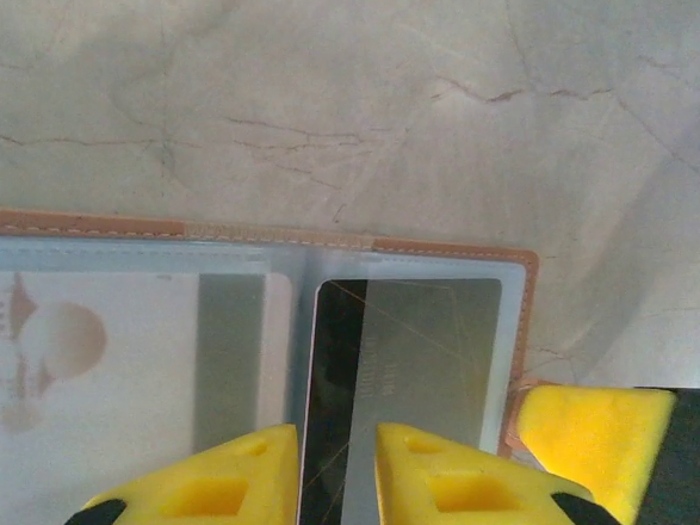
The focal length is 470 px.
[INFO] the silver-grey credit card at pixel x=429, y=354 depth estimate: 11.8 cm
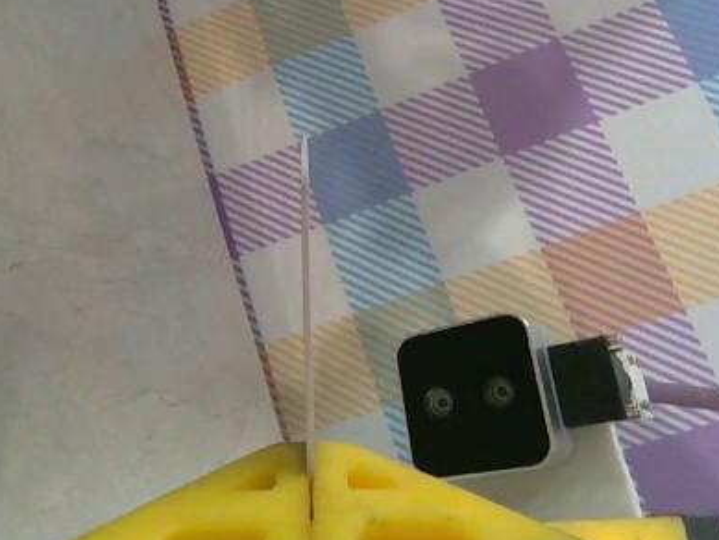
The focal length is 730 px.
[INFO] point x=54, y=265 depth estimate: 35.3 cm
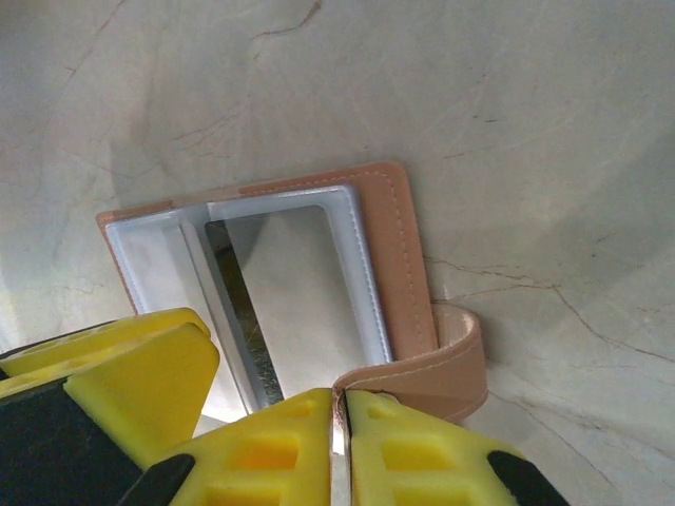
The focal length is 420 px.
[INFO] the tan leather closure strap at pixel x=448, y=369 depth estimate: 9.5 cm
